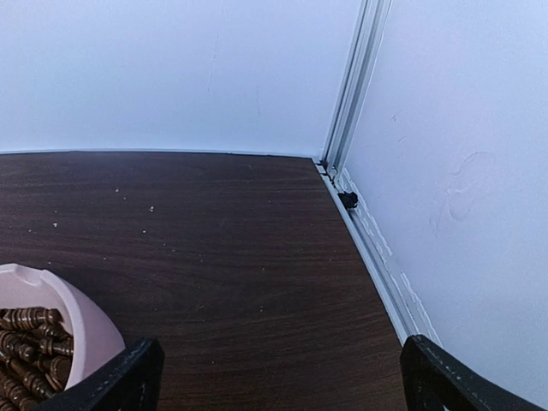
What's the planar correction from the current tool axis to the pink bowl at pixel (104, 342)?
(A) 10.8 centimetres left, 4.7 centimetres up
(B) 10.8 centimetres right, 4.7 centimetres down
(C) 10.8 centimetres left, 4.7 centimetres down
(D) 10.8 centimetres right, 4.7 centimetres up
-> C
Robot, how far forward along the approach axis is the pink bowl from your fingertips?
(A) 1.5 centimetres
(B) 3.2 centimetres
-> B
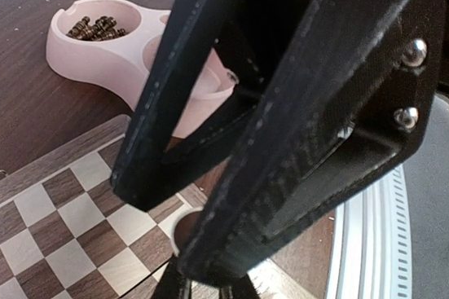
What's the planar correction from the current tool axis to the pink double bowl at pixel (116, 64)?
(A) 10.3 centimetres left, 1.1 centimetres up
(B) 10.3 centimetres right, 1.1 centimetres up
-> A
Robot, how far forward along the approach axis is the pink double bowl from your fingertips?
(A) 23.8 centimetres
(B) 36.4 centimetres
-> A
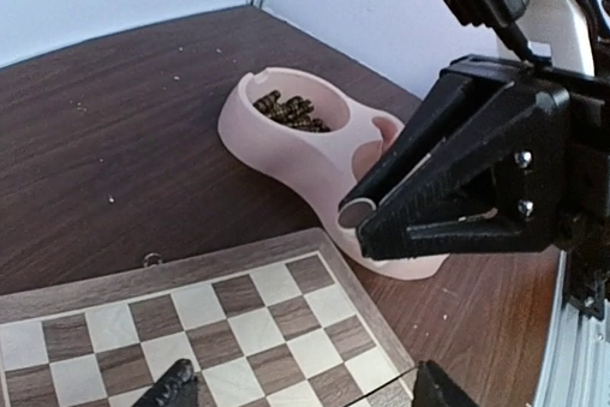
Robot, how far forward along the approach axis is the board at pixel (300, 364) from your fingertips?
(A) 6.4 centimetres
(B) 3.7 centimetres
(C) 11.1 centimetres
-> C
